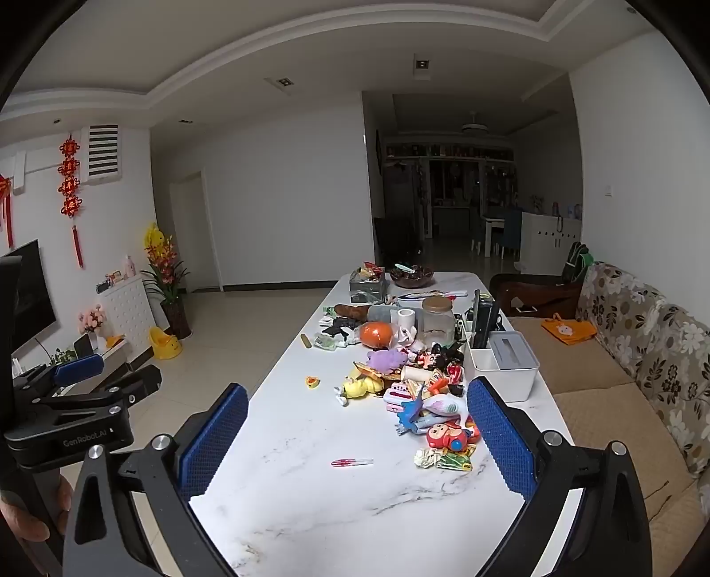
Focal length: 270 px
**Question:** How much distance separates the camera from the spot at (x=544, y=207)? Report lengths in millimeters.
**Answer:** About 3797 mm.

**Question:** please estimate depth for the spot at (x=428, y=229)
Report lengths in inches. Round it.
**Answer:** About 227 in.

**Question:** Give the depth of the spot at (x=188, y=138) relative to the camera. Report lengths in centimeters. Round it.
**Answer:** About 278 cm.

